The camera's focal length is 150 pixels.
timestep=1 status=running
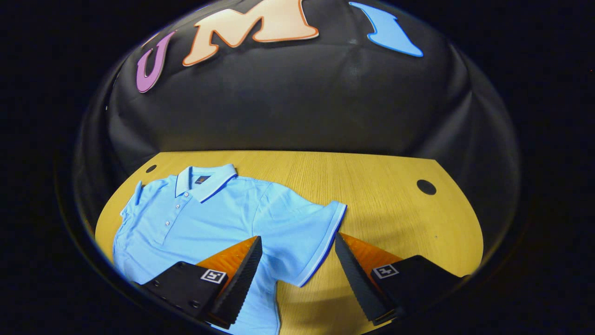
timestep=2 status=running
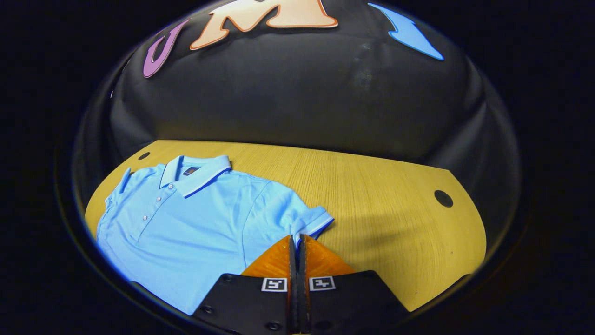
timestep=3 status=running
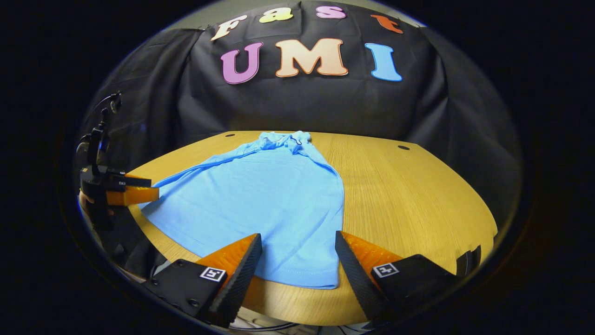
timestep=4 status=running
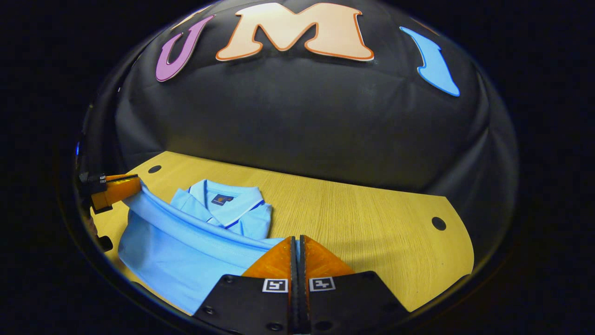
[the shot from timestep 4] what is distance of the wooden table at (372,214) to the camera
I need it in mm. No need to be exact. Along the camera's viewing axis, the wooden table at (372,214) is 268 mm out.
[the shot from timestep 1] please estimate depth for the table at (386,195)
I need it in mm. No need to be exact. From the look of it, the table at (386,195) is 247 mm from the camera.
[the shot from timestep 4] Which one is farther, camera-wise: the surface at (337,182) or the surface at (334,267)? Of the surface at (337,182) and the surface at (334,267), the one sitting further away is the surface at (337,182).
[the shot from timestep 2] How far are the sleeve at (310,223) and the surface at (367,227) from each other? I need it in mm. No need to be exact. The sleeve at (310,223) and the surface at (367,227) are 78 mm apart.
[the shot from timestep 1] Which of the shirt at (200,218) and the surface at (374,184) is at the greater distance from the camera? Between the shirt at (200,218) and the surface at (374,184), the greater distance from the camera belongs to the surface at (374,184).
